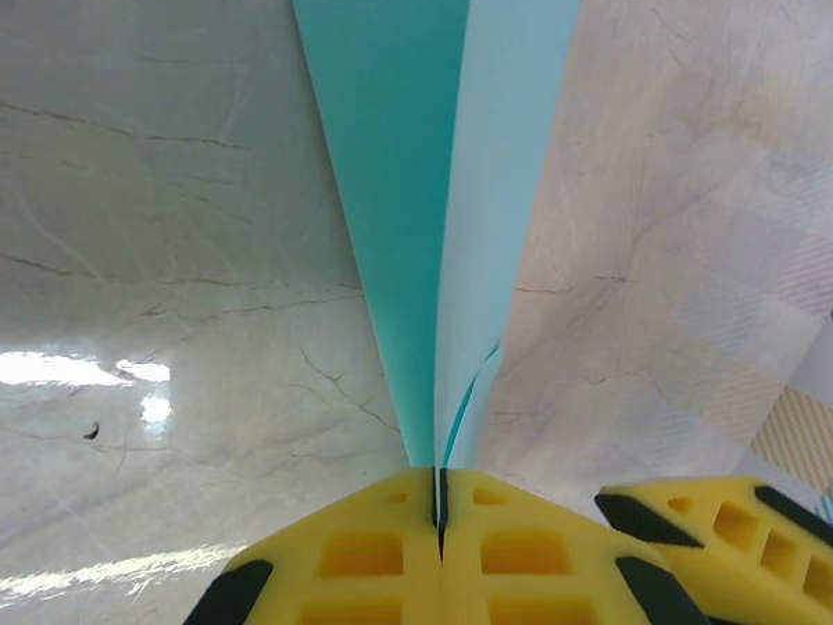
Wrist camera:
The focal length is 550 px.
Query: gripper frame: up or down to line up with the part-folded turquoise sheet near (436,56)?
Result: up
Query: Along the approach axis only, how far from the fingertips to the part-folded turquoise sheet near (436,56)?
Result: about 0.053 m
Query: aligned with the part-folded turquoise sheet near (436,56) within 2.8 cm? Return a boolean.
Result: false
